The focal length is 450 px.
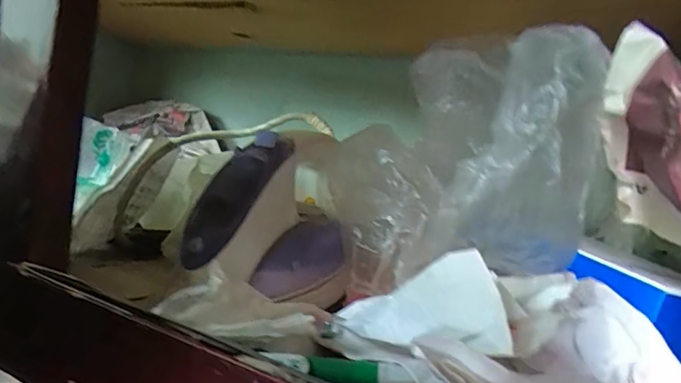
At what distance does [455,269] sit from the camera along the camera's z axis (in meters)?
0.18

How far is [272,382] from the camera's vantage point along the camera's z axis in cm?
12.9

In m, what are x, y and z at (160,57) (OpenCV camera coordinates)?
(-0.258, -0.192, 0.642)

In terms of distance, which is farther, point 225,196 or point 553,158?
point 225,196

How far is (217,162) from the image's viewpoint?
1.379ft

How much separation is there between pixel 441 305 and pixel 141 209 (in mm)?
311

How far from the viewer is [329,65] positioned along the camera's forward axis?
0.55 metres

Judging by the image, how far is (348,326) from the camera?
22.6 centimetres

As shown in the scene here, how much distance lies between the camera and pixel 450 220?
0.20m

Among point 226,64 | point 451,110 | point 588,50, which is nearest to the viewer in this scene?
point 588,50

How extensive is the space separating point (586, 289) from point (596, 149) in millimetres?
72

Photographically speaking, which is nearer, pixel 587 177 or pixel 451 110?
pixel 587 177

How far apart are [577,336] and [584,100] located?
93mm

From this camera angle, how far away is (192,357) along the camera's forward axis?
143mm

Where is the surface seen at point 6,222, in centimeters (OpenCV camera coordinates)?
(-14.0, 1.3, 18.7)

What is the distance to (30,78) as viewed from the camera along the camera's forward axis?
18.2 cm

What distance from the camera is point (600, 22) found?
1.160 feet

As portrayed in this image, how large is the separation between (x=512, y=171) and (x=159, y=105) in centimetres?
59.2

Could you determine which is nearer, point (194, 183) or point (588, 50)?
point (588, 50)

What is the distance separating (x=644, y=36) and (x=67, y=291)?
0.838 feet

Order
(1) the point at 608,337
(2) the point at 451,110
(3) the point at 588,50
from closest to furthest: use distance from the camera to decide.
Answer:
1. (1) the point at 608,337
2. (3) the point at 588,50
3. (2) the point at 451,110

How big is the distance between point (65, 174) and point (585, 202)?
0.767 feet

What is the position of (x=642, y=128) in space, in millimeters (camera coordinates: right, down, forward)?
(140, -29, 207)
